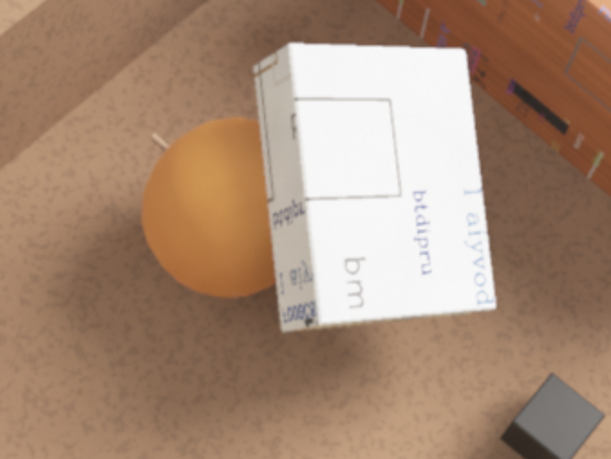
Measure the straight-line distance from the cube at pixel column 552, row 427 to the box at pixel column 606, row 37. Use centimetres.
=> 13.0
closer to camera: the surface at column 570, row 188 or the box at pixel column 606, row 37?
=> box at pixel column 606, row 37
Estimate the distance that separates the surface at column 454, row 237 and the surface at column 470, row 378. Use centimetres.
=> 6.7
